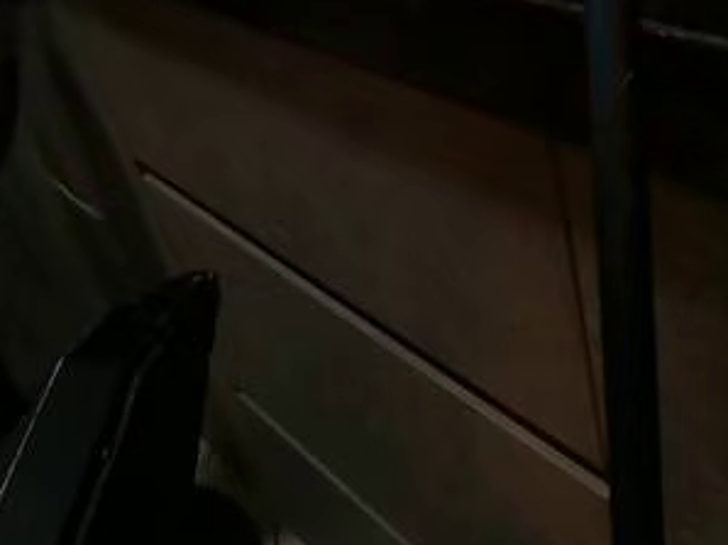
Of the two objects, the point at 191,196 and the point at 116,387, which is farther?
the point at 191,196

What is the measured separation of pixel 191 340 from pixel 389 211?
0.350 metres

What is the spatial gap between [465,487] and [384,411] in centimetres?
7.1

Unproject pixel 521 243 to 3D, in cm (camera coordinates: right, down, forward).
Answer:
(5.9, -1.2, 36.9)

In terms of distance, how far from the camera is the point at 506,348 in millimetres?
425

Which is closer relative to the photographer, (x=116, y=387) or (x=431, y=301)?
(x=116, y=387)

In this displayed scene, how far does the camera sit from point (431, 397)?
52.4 cm

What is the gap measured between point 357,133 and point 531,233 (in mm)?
103

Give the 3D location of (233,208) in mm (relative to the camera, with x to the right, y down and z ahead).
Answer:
(-82, -41, 620)

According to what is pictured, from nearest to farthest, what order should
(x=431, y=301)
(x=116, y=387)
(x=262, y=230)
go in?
1. (x=116, y=387)
2. (x=431, y=301)
3. (x=262, y=230)

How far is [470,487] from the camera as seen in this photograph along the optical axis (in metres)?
0.553

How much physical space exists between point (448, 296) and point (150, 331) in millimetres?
358

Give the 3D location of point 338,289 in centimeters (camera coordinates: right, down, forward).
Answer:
(-1.4, 0.8, 55.1)

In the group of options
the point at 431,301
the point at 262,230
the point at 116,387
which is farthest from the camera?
the point at 262,230

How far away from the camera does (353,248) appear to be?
19.80 inches

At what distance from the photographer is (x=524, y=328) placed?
40.4cm

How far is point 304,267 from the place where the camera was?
57.6 cm

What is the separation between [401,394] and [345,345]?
0.051m

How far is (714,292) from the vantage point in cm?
29.2

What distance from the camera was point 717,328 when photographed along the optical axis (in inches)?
11.83

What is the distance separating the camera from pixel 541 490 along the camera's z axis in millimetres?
479

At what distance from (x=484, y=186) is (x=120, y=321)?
287 millimetres
